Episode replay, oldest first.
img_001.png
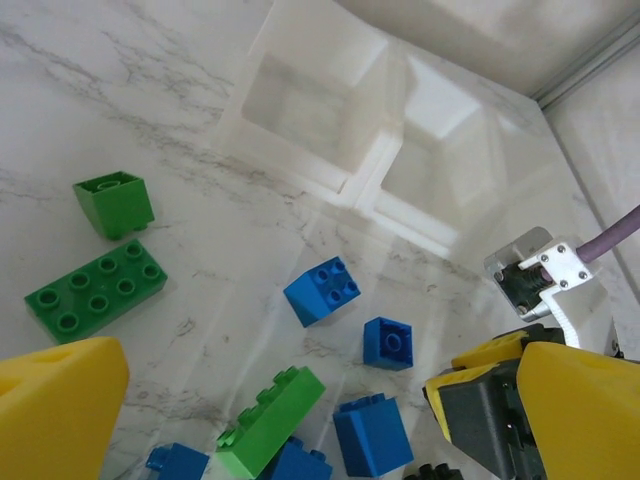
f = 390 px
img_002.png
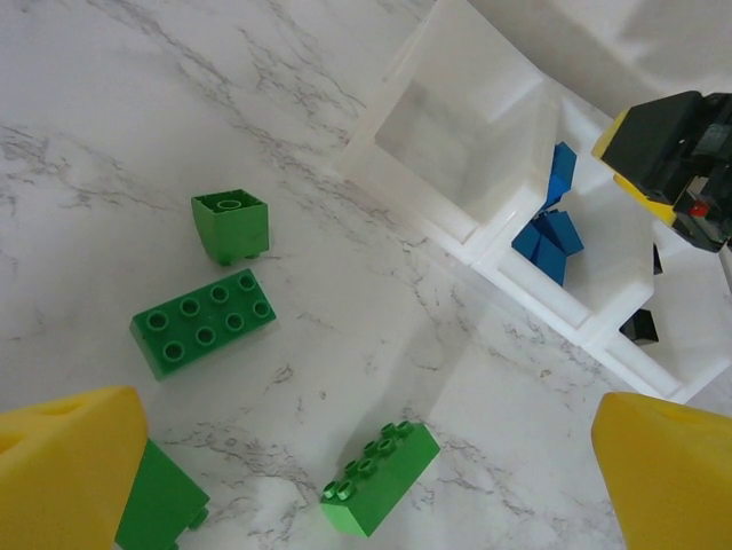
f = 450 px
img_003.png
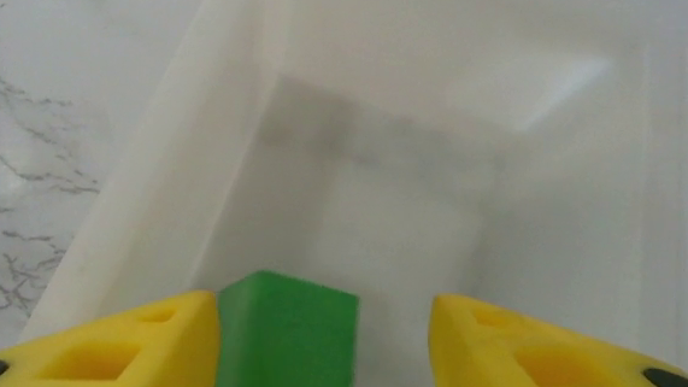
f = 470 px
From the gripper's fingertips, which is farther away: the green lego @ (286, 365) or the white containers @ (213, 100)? white containers
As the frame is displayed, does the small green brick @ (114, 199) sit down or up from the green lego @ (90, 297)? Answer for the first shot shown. up
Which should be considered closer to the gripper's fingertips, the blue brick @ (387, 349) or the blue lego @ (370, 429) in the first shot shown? blue lego
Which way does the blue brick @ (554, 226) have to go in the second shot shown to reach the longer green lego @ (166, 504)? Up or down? down
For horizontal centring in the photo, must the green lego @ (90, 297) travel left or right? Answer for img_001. right
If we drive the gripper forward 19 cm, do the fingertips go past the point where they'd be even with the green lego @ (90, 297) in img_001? yes
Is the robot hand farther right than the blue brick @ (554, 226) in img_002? no
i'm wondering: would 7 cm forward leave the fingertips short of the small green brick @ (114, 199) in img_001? yes
